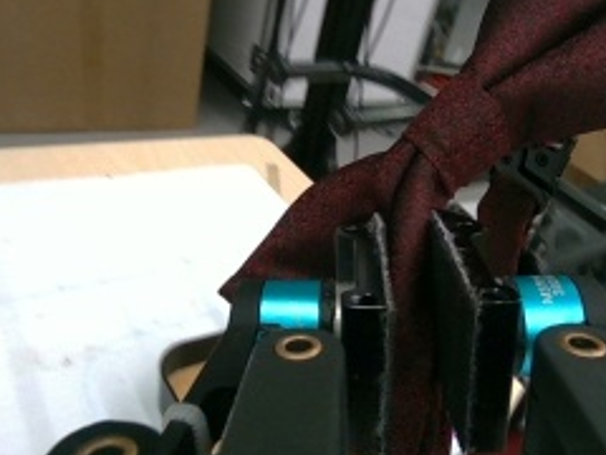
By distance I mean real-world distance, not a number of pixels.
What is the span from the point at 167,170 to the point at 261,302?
44.9cm

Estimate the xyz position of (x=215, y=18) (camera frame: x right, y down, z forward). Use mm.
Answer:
(-358, -870, 2344)

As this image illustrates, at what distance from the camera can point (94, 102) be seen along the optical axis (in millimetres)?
1862

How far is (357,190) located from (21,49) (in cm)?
186.1

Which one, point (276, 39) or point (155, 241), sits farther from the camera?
point (276, 39)

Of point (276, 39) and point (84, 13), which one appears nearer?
point (276, 39)

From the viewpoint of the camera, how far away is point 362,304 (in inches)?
3.07

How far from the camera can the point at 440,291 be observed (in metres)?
0.09

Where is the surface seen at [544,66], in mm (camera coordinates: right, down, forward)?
(36, -24, 80)

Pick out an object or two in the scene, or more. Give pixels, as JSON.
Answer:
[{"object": "dark red woven bow tie", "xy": [518, 77]}]

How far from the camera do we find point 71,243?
15.78 inches

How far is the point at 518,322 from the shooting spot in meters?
0.07

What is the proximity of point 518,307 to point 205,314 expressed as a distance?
312 millimetres

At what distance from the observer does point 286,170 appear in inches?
23.53

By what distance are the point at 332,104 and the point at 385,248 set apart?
129.4 centimetres

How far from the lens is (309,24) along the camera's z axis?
135.9 cm

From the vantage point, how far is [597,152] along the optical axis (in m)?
2.32
